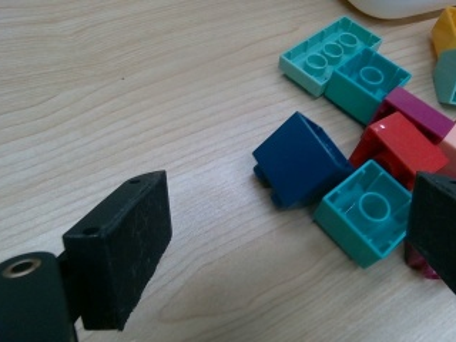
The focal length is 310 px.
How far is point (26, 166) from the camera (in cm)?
14.5
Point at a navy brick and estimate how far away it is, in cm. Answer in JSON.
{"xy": [299, 160], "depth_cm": 13.1}
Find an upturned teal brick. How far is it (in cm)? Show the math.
Location: (362, 214)
Edges: (337, 245), (400, 182)
Span in pixels = sqrt((400 - 337)^2 + (245 - 182)^2) = 89 px
Real span ≈ 3.7 cm
Distance from the camera = focal length * real span / span in pixels = 310 * 3.7 / 89 = 12.9 cm
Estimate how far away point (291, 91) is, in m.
0.185
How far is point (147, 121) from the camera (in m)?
0.164
